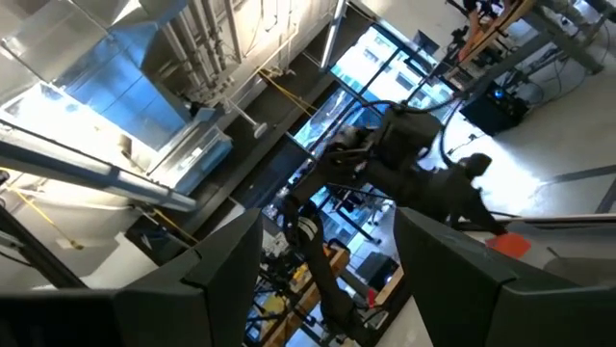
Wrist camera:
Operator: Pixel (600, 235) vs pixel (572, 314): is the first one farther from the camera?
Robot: yes
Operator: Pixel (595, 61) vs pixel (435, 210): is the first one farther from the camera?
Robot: yes
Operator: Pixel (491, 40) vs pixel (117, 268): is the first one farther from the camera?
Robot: no
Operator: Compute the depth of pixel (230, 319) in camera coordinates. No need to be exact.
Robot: approx. 7 cm
